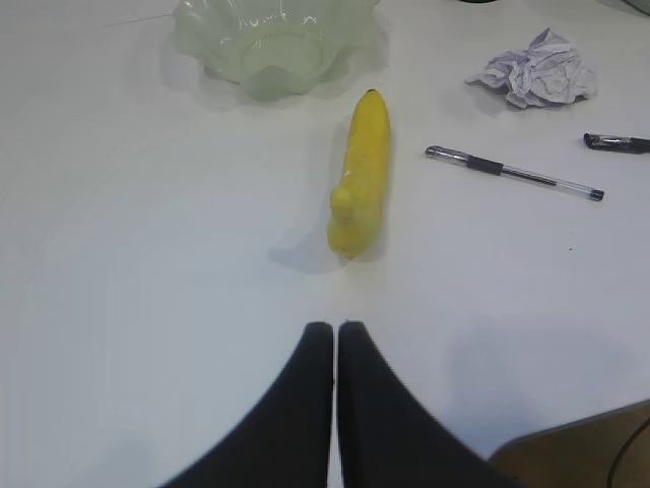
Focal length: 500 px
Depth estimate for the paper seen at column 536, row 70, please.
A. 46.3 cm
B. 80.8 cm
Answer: A. 46.3 cm
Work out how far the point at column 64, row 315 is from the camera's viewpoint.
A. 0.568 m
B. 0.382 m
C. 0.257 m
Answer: B. 0.382 m
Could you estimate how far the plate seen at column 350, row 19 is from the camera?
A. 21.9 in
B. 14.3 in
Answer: A. 21.9 in
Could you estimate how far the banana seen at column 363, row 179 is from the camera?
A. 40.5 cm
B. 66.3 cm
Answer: A. 40.5 cm
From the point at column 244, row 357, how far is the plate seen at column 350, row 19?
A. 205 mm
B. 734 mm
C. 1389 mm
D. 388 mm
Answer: D. 388 mm
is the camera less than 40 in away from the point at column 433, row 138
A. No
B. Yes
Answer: B. Yes
